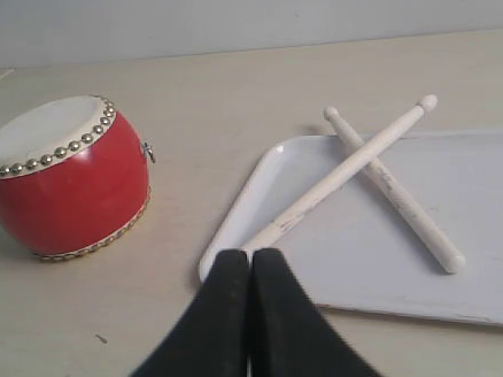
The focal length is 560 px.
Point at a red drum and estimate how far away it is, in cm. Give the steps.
Pixel: (61, 170)
Edge pixels: (6, 228), (129, 124)
Size in the image = √((129 − 6)² + (228 − 124)²) = 161 px
Actual size ≈ 12.9 cm
Distance = focal length × actual size / size in the image = 560 × 12.9 / 161 = 44.9 cm
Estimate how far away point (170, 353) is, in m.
0.08
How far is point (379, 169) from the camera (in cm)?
45.0
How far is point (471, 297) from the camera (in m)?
0.35
